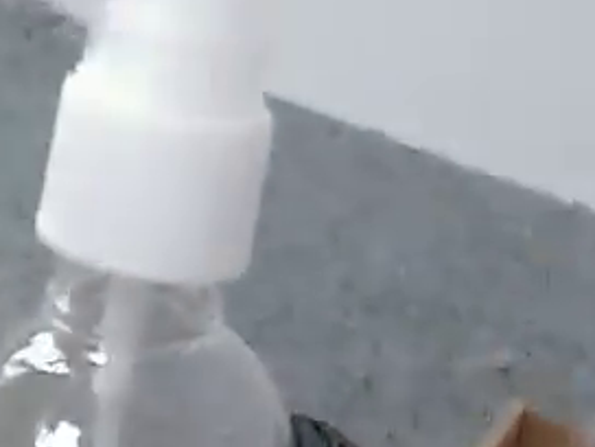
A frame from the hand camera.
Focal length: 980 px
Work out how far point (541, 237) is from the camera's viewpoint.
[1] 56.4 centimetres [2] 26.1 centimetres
1
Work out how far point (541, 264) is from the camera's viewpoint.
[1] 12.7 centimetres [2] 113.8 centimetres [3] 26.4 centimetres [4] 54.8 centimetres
4
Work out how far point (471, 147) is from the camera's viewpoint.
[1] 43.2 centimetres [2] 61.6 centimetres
2
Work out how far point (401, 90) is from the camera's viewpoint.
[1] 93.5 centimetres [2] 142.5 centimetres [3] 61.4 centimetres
3
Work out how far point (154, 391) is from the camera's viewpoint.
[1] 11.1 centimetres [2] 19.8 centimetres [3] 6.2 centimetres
1
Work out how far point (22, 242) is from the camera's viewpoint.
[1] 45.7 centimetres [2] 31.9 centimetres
1
